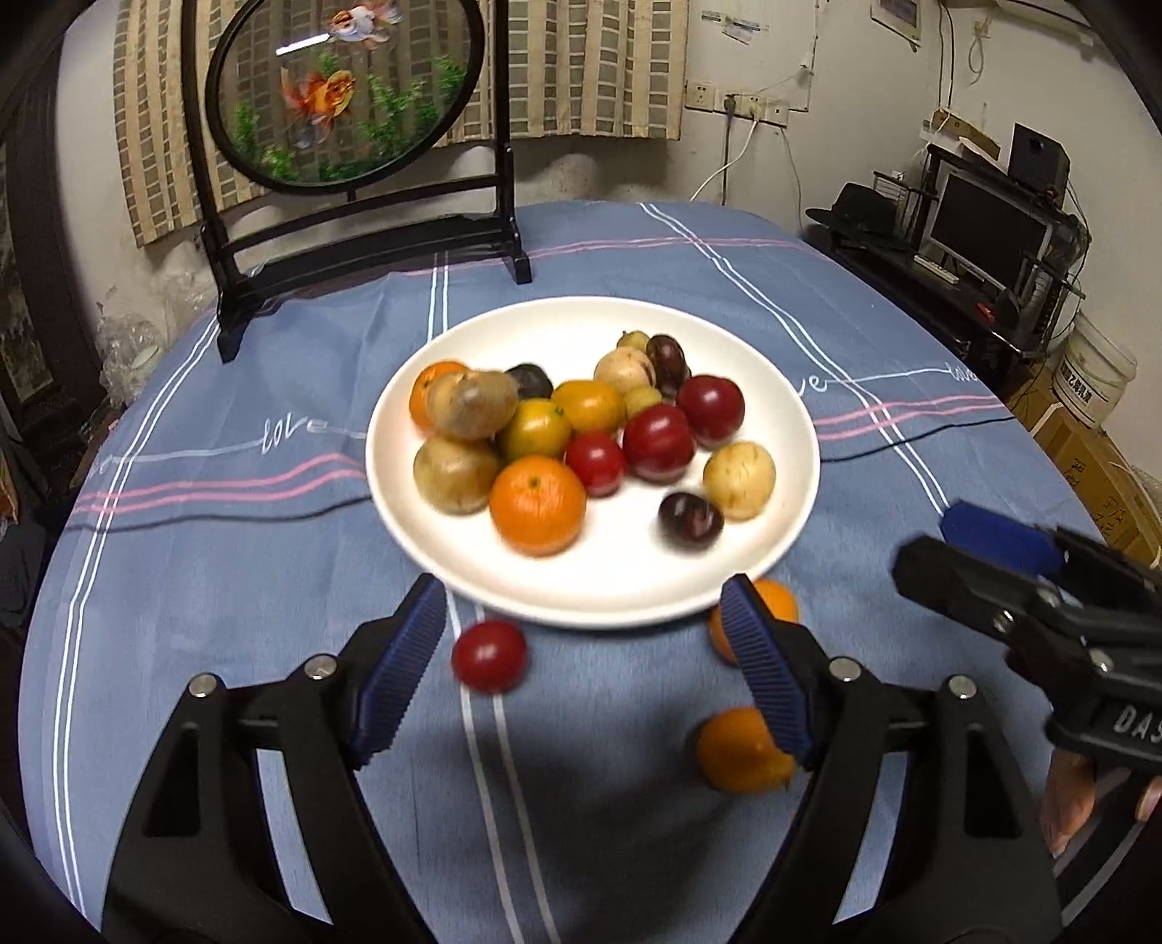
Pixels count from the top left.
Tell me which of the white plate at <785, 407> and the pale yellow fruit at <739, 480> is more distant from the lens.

the white plate

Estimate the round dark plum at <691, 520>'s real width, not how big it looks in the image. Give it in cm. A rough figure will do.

3 centimetres

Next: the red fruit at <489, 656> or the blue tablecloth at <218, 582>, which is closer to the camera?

the red fruit

